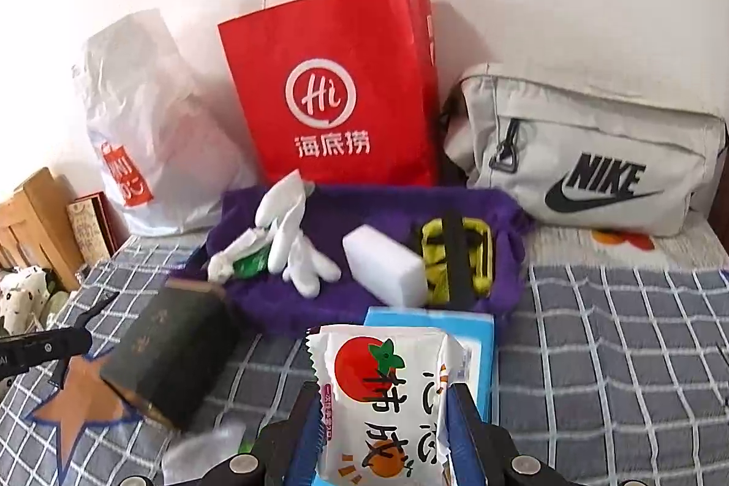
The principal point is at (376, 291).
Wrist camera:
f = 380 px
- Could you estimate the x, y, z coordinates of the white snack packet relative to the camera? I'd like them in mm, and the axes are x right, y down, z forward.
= (1, 35, 112)
